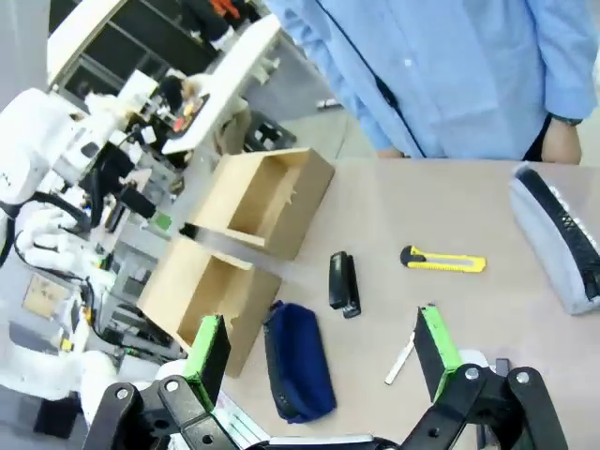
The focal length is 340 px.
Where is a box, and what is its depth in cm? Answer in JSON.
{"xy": [263, 199], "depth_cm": 88.8}
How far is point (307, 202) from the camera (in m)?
0.74
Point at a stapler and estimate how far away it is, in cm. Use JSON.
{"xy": [342, 274], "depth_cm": 57.9}
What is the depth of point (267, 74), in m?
3.85
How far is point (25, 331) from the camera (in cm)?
268.6
